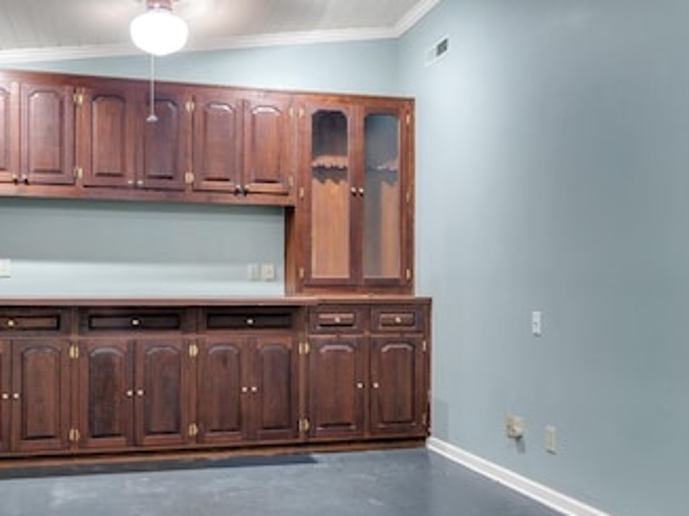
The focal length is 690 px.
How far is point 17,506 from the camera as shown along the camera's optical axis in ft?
10.6

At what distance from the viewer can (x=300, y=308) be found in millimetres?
4413

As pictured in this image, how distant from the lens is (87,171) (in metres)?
4.28

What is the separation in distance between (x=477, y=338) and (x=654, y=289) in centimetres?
139

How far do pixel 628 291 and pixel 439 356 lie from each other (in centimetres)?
177

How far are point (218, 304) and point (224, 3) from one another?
1834 millimetres

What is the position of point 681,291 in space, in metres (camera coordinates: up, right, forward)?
(-0.13, 1.26, 2.68)

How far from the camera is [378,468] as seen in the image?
161 inches

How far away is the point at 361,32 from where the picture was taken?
16.4 ft

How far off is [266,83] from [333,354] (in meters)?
1.97

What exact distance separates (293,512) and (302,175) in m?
2.29

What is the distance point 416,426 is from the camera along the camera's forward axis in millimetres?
4597

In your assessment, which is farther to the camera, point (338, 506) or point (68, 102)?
point (68, 102)

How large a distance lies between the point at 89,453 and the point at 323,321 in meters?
1.65

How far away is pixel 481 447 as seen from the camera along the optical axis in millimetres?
4001

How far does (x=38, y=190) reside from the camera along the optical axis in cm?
419

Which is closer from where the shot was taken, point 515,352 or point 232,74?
point 515,352

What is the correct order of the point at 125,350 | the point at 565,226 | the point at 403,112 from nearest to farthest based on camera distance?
1. the point at 565,226
2. the point at 125,350
3. the point at 403,112

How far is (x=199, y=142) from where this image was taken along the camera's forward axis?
4.50m

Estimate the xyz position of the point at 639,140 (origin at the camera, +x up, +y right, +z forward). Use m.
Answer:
(0.48, 1.19, 2.89)

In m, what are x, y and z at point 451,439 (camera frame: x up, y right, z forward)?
(-1.14, 0.66, 4.35)

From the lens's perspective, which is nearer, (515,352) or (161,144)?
(515,352)

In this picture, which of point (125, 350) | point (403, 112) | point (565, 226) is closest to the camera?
point (565, 226)
